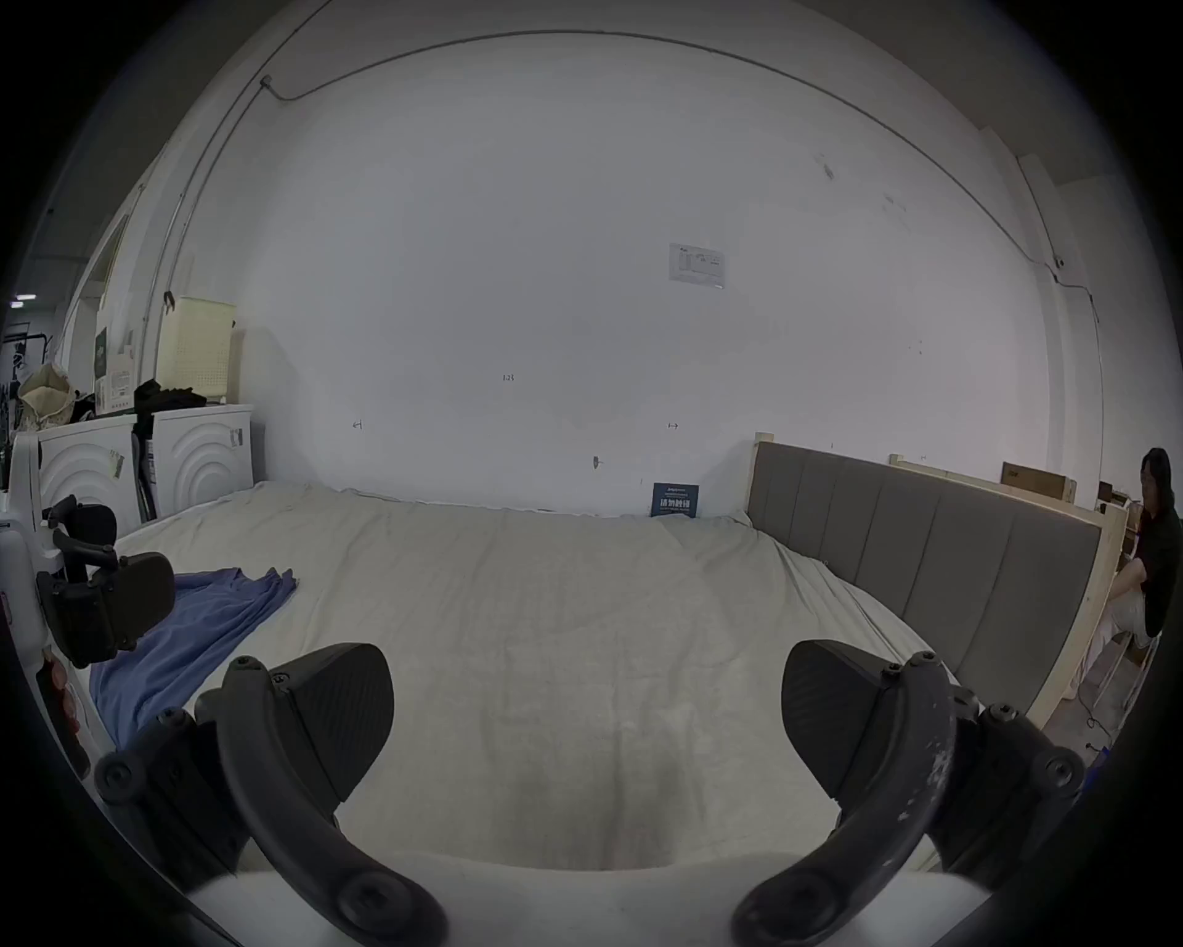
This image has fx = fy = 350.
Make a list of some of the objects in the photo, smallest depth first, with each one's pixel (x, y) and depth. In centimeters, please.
- white paper notice: [687, 263], 114.9 cm
- dark blue sign: [667, 498], 129.6 cm

